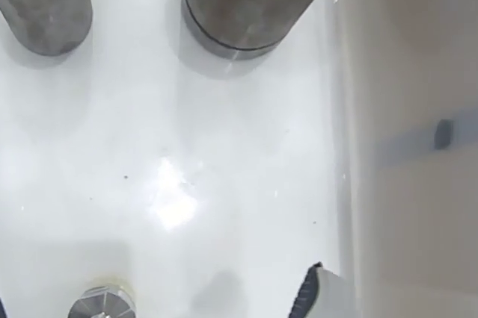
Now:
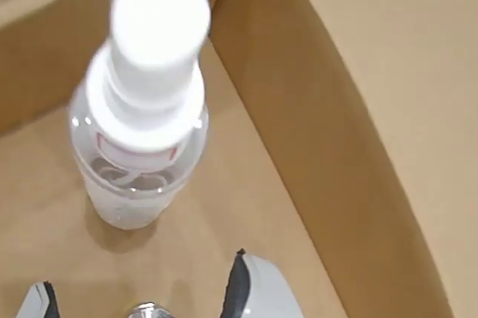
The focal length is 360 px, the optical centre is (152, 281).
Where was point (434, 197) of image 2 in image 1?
out of view
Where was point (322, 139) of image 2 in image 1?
out of view
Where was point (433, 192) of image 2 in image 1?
out of view
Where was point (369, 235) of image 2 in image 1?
out of view
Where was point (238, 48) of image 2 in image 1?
out of view
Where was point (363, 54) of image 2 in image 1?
out of view
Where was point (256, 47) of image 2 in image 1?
out of view
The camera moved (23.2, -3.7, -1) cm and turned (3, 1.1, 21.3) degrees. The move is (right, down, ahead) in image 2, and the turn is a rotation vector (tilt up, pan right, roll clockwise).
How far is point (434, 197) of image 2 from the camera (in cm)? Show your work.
Match in image 1: out of view, so can't triangulate
Depth ≈ 13.9 cm
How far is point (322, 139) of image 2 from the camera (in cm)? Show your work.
Match in image 1: out of view, so can't triangulate
Depth ≈ 15.5 cm
